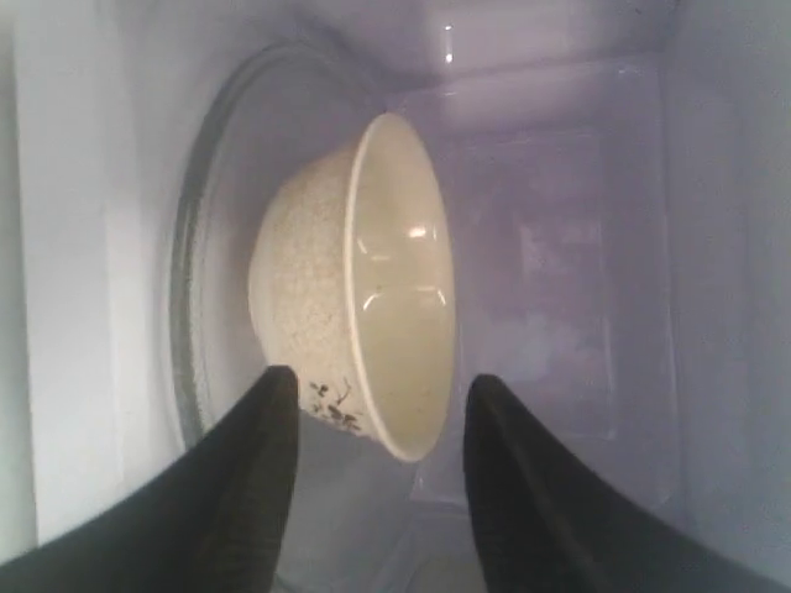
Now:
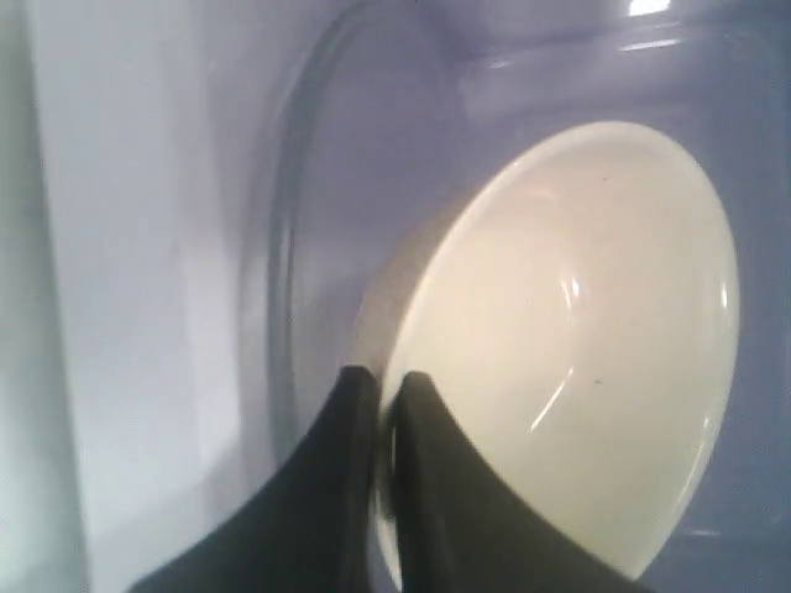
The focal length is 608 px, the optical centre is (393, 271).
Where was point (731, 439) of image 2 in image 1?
[626, 431]
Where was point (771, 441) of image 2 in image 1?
[660, 432]
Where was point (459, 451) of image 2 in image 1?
on the gripper
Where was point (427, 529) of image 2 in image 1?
on the gripper
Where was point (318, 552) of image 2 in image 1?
on the gripper
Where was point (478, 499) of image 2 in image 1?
on the gripper
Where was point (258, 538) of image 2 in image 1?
on the gripper
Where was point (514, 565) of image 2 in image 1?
on the gripper
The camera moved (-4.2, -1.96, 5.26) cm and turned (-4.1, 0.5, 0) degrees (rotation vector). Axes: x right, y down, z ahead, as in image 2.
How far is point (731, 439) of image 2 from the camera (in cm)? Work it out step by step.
Same point in image 1: (626, 431)
Lens distortion: small
Corrected for the turn = (626, 431) rotated by (4.1, -0.5, 0) degrees = (616, 385)
Parallax in x = 616 − 731 = -115 px
Pixels from centre = 616 − 393 = 223 px
Depth = (focal length × move right − pixels from centre × move ahead) / parallax = (608 × (-4.2) − 223 × 5.26) / (-115) = (-2553.6 − 1172.98) / (-115) = -3726.58 / (-115) = 32.4 cm
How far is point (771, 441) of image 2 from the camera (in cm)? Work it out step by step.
Same point in image 1: (660, 432)
Lens distortion: small
Corrected for the turn = (660, 432) rotated by (4.1, -0.5, 0) degrees = (649, 386)
Parallax in x = 649 − 771 = -122 px
Pixels from centre = 649 − 393 = 256 px
Depth = (focal length × move right − pixels from centre × move ahead) / parallax = (608 × (-4.2) − 256 × 5.26) / (-122) = (-2553.6 − 1346.56) / (-122) = -3900.16 / (-122) = 32.0 cm
